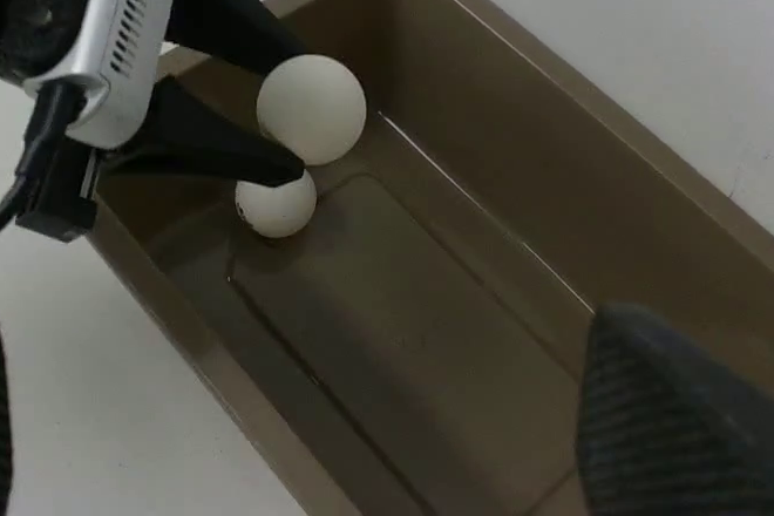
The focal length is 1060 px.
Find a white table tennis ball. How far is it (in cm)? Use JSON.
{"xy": [311, 101], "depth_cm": 38.4}
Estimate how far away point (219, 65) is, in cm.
49.7
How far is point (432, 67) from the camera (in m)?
0.55
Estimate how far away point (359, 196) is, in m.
0.56
